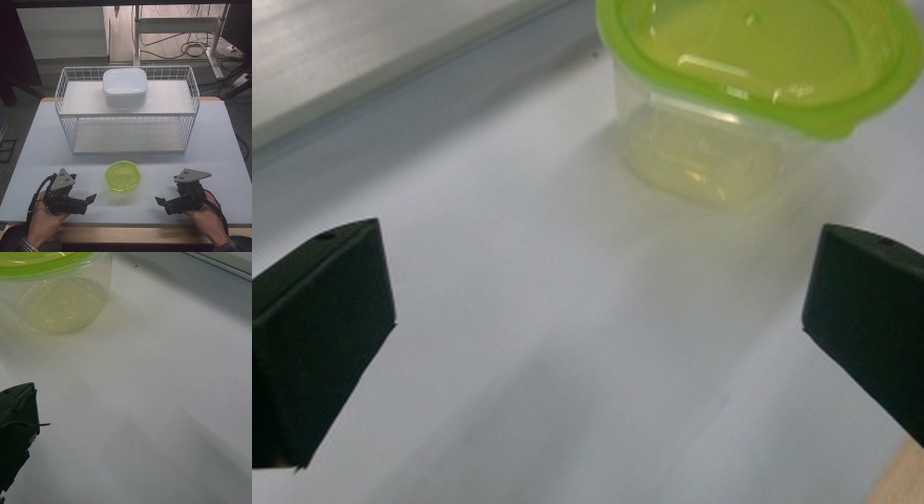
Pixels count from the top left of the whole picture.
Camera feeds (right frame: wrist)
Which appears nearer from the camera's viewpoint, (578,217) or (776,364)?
(776,364)

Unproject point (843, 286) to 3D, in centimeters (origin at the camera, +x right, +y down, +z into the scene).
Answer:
(4.8, 0.7, 8.8)

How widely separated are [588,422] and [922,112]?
8.78 inches

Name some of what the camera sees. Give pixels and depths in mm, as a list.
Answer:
- container (752,84): 139 mm

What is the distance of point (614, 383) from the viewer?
0.480ft

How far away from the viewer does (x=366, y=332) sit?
0.083 m

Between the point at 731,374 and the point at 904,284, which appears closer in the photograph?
the point at 904,284

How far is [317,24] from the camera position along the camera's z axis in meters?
0.211

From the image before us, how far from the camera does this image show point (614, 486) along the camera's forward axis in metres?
0.130

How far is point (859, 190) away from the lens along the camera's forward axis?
0.653 ft

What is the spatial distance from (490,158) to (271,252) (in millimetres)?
90

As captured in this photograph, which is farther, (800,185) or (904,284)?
(800,185)

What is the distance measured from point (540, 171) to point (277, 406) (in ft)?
0.471

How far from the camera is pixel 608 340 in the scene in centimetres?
15.4

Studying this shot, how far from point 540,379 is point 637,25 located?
120 millimetres

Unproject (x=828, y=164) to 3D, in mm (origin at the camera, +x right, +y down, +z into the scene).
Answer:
(106, -39, 206)

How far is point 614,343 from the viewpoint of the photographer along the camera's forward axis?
153 millimetres

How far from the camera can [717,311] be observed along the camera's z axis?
16.3cm
